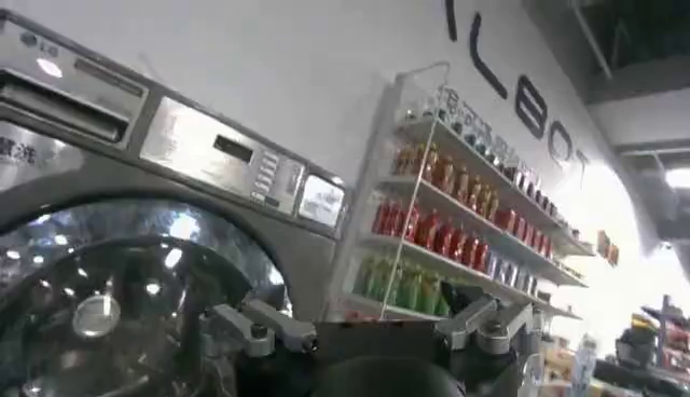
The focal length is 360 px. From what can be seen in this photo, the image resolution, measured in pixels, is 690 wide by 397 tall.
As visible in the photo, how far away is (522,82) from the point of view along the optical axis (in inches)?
125.52

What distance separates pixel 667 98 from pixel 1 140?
16.592 feet

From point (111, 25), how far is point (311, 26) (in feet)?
2.803

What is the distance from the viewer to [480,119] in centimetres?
275.8

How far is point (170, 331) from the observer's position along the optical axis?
580 mm

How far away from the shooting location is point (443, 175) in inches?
75.55

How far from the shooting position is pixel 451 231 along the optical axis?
2067 millimetres

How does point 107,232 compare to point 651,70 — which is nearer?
point 107,232

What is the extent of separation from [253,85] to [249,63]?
0.095 metres

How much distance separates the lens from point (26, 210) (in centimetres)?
45.9

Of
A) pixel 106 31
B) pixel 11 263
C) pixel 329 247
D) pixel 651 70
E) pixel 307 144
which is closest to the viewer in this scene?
pixel 11 263

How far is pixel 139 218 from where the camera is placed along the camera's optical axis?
0.551 metres

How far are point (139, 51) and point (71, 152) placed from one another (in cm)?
97.0

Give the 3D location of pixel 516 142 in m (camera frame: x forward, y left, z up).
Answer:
(3.174, -1.499, 0.558)

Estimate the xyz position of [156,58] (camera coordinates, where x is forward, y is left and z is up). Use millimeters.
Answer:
(1294, 703, 536)

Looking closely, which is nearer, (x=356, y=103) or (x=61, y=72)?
(x=61, y=72)

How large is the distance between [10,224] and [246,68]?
4.024ft

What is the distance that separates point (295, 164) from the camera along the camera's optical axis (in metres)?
0.710

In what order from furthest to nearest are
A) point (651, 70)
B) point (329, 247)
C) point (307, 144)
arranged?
point (651, 70) > point (307, 144) > point (329, 247)

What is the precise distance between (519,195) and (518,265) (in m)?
0.752

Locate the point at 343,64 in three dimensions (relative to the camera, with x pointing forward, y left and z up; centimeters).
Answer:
(186.4, 3.0, 73.8)

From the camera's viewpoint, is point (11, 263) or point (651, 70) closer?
point (11, 263)

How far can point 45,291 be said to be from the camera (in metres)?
0.476
